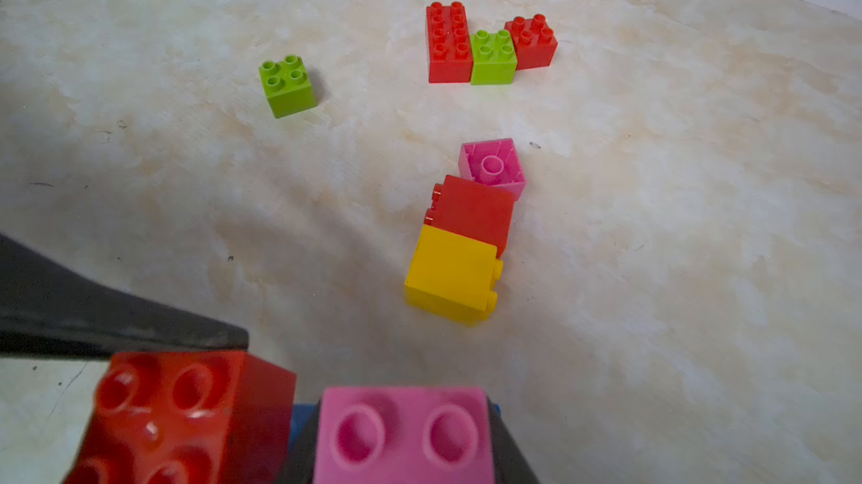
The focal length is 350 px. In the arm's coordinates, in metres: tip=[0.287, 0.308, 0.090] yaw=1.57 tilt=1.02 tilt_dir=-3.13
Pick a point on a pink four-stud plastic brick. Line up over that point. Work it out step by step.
Pink four-stud plastic brick: at (405, 473)
Spot straight below the gripper: (406, 412)
Offset right in the picture: about 0.000 m
Offset up in the picture: about -0.012 m
Picture right, in the arm's axes = (cos(yaw), sin(yaw)) = (cos(1.57), sin(1.57)) = (0.001, 1.000)
Picture up, in the arm's axes = (-sin(yaw), cos(yaw)) = (-1.000, 0.001)
Move = offset right * picture right + offset up * picture up = 0.000 * (0.001, 1.000) + (-0.012) * (-1.000, 0.001) = (0.012, 0.000) m
Goal = tip + move = (0.287, 0.308) + (0.012, 0.000) = (0.299, 0.308) m
Length of the move = sqrt(0.012^2 + 0.000^2) = 0.012 m
Already lined up (within 0.02 m)? 0.012 < 0.02, so yes
